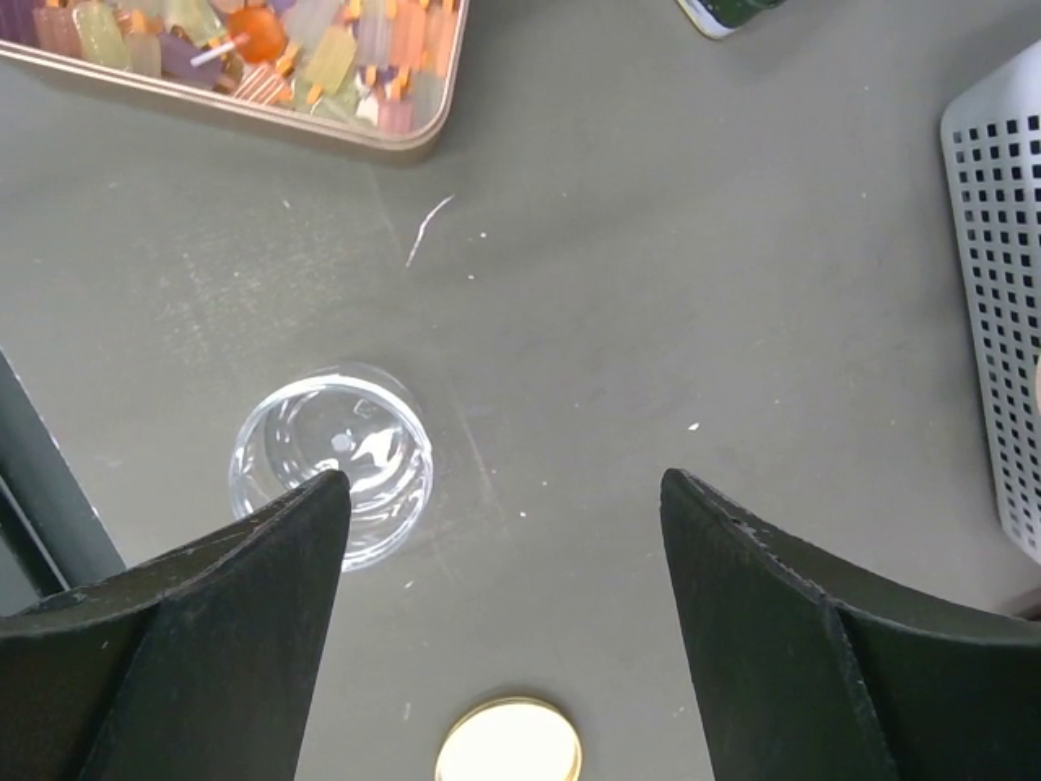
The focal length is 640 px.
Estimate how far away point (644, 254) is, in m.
0.33
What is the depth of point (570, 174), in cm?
31.6
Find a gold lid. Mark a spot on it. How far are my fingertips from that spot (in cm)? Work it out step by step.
Where the fingertips would meet: pixel (504, 482), depth ≈ 14.9 cm
Gold lid: pixel (514, 739), depth ≈ 37.1 cm
Ahead = object depth − fingertip depth = 37.1 − 14.9 = 22.2 cm
Right of the fingertips ≈ 0.0 cm
Down from the fingertips ≈ 18.1 cm
Straight-line distance = √(ahead² + right² + down²) = √(22.2² + 0.0² + 18.1²) = 28.6 cm
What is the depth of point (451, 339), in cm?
32.2
